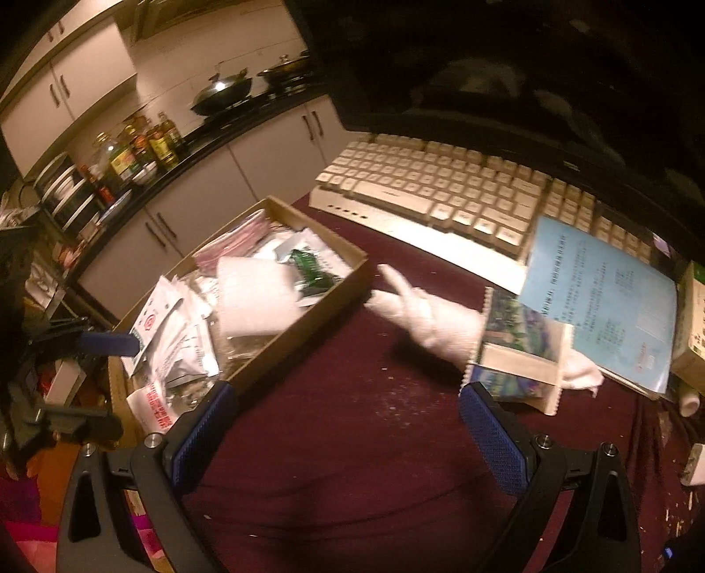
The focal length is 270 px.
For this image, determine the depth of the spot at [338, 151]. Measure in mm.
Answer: 1191mm
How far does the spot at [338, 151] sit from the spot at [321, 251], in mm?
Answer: 1172mm
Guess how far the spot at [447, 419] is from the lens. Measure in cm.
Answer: 16.9cm
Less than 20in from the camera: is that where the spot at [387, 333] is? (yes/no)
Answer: Yes
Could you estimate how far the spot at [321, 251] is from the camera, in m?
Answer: 0.254m
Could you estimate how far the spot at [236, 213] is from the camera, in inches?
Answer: 39.6in
